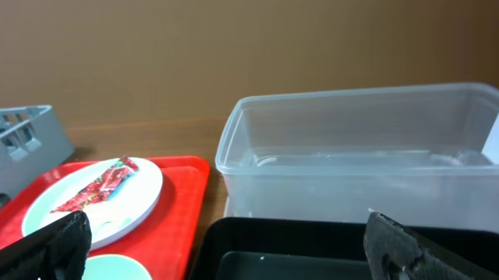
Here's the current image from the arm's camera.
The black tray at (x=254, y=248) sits 23 centimetres from the gripper's fingertips.
